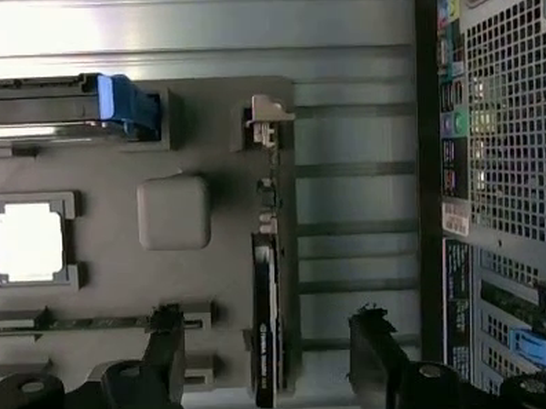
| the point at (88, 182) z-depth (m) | 0.352 |
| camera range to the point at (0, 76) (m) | 0.349 |
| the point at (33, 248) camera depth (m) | 0.339 |
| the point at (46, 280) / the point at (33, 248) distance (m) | 0.022 |
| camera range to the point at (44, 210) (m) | 0.338 |
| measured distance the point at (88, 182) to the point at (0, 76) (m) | 0.095 |
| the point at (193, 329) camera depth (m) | 0.342 |
